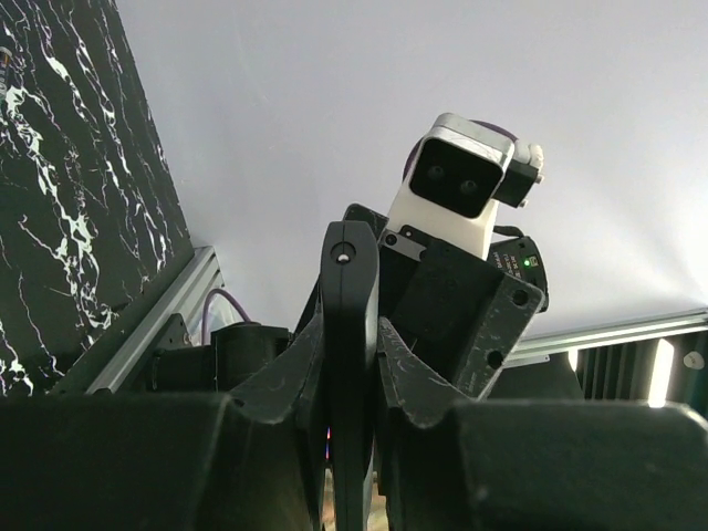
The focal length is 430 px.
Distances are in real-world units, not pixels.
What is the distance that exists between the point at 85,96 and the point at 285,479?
50.2 cm

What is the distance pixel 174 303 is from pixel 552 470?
0.587 metres

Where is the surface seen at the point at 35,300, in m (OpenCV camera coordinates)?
(-0.245, 0.024, 0.327)

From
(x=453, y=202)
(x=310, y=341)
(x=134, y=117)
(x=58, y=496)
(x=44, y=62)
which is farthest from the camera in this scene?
(x=134, y=117)

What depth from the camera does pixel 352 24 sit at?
61.5cm

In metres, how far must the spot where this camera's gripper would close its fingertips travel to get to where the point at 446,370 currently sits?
0.077

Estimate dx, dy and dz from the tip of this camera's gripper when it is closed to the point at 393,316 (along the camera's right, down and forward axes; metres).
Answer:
(0.021, 0.005, 0.072)

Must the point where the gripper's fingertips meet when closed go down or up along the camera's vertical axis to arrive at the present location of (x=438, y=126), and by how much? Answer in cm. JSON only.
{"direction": "up", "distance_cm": 8.9}

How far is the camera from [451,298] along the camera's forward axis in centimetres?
21.8

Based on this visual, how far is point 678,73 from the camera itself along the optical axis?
2.145 feet

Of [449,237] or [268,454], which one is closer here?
[268,454]

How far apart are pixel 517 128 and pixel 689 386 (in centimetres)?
261.3

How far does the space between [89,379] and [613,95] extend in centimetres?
79.2

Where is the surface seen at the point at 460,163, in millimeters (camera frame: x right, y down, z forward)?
(51, -51, 208)

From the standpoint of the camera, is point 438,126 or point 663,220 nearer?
point 438,126

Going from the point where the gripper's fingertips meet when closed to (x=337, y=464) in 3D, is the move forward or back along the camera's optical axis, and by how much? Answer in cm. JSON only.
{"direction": "back", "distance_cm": 3.5}

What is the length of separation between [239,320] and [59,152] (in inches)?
18.47

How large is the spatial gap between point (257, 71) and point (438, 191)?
0.515 m

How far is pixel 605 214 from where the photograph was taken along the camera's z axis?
2.454 feet

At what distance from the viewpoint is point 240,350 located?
435mm

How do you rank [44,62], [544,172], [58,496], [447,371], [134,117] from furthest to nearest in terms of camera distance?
[544,172], [134,117], [44,62], [447,371], [58,496]

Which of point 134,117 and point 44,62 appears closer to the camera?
point 44,62

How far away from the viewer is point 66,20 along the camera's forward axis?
1.390 feet

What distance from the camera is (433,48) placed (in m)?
0.631

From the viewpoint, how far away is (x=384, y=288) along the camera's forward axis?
0.225m

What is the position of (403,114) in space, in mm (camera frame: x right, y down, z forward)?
(74, -241, 669)

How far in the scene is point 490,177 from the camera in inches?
8.18
